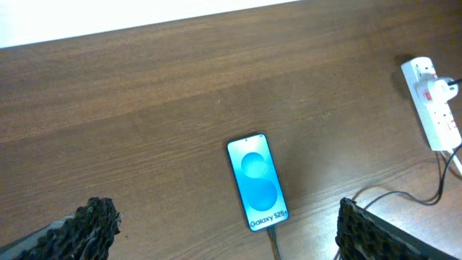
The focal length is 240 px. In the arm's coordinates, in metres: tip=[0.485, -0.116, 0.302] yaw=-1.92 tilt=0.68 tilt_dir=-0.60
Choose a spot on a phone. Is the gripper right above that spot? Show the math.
Phone: pixel (258, 181)
Where the gripper would land: (193, 185)
Offset right in the image ≈ 0.111 m
Offset up in the image ≈ 0.007 m
Image right, in the arm's axes = (cos(yaw), sin(yaw)) = (cos(-1.92), sin(-1.92)) = (-0.342, -0.940)
Image up, in the arm's axes = (-sin(yaw), cos(yaw)) = (0.940, -0.342)
Move = offset right * image right + offset up * image up = 0.111 * (-0.342, -0.940) + 0.007 * (0.940, -0.342) = (-0.031, -0.107) m
Target = tip + move = (0.485, -0.116) + (-0.031, -0.107) = (0.454, -0.223) m
Length of the move = sqrt((-0.031)^2 + (-0.107)^2) = 0.111 m
Lined up (within 0.02 m)? 0.111 >= 0.02, so no
